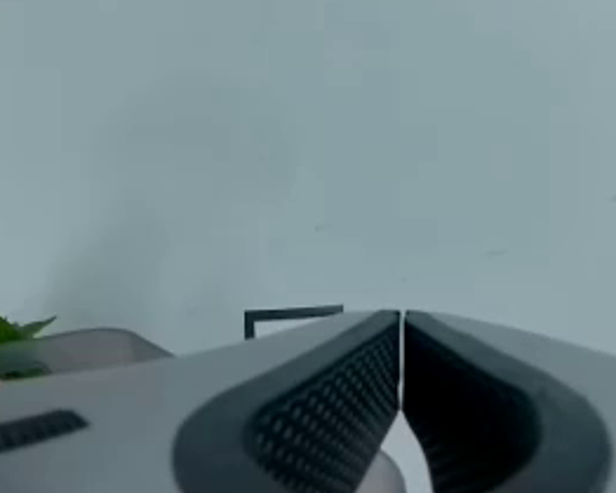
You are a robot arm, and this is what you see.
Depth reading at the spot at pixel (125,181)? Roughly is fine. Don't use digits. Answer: fifty-five centimetres
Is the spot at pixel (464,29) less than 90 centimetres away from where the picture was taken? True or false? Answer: true
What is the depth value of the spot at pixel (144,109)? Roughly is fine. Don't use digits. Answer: fifty-three centimetres
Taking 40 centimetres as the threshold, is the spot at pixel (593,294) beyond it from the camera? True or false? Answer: true
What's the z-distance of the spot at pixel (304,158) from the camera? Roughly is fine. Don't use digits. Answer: fifty-two centimetres
